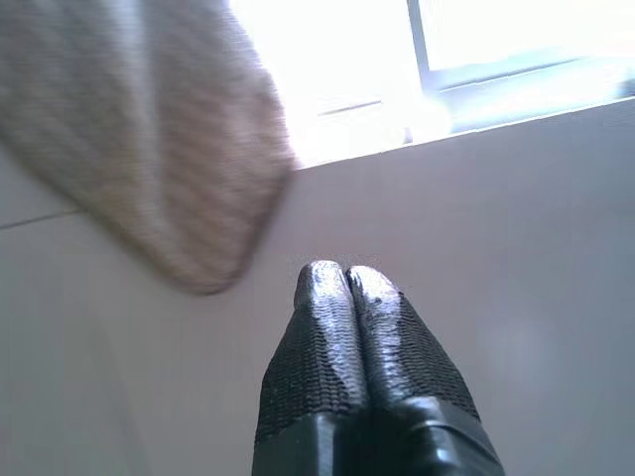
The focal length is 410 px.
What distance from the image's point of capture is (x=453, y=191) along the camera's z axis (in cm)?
24.9

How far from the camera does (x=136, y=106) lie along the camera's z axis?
252 millimetres

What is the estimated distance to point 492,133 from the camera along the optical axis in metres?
0.24

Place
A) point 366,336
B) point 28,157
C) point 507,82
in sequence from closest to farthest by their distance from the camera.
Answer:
point 366,336 < point 28,157 < point 507,82

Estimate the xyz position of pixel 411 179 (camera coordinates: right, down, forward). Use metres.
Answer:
(0.057, -0.035, 0.250)

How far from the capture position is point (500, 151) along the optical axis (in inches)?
9.63

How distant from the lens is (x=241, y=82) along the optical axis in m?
0.27

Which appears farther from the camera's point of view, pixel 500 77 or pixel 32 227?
pixel 500 77

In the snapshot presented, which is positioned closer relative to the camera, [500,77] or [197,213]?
[197,213]

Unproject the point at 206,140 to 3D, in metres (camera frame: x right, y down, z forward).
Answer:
(-0.072, -0.061, 0.256)

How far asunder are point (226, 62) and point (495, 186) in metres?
0.19

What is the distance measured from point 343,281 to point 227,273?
18.3cm

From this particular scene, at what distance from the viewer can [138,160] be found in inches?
9.87

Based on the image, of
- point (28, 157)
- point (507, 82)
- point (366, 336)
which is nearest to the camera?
point (366, 336)

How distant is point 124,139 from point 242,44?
10.0cm

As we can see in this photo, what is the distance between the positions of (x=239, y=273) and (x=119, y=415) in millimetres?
142

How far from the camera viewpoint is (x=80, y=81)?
9.63 inches

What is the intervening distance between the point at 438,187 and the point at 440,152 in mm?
22

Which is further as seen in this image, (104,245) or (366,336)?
(104,245)

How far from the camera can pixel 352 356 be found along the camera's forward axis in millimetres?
63

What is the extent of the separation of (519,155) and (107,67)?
258 mm

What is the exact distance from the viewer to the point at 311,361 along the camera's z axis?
62 millimetres

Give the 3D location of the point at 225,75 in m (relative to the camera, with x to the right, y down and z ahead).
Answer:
(-0.062, -0.105, 0.264)
